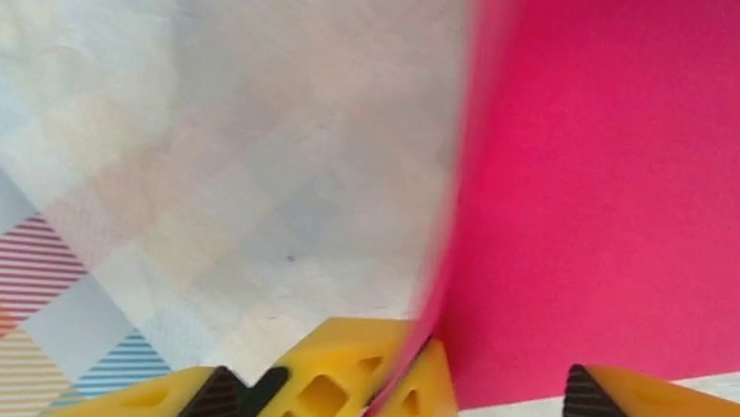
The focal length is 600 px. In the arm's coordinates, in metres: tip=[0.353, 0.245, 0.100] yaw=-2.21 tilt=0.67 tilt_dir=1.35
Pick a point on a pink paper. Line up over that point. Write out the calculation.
Pink paper: at (669, 214)
Spot straight below the gripper: (600, 130)
Error right in the picture ~ 0.021 m
Error up in the picture ~ -0.018 m
Picture right, in the arm's axes = (cos(yaw), sin(yaw)) = (cos(-2.21), sin(-2.21)) = (-0.597, -0.803)
Picture up, in the arm's axes = (-sin(yaw), cos(yaw)) = (0.803, -0.597)
Move = error right * picture right + error up * picture up = 0.021 * (-0.597, -0.803) + (-0.018) * (0.803, -0.597) = (-0.027, -0.006) m
Target = tip + move = (0.353, 0.245) + (-0.027, -0.006) = (0.326, 0.239) m
Length of the move = sqrt((-0.027)**2 + (-0.006)**2) = 0.028 m
Lined up already (within 0.02 m)? 0.028 >= 0.02, so no
